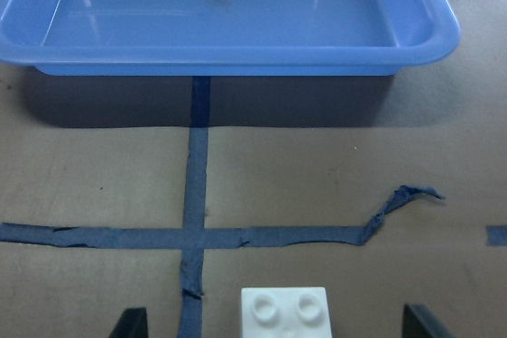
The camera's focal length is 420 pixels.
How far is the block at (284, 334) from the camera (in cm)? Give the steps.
Actual size: about 3.2 cm
Edges: (242, 334), (331, 334)
Size in pixels = 331 - 242 = 89 px
Distance = focal length * actual size / size in pixels = 420 * 3.2 / 89 = 15.1 cm
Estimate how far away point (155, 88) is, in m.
0.242
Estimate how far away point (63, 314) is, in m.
0.171
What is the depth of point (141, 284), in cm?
17.8
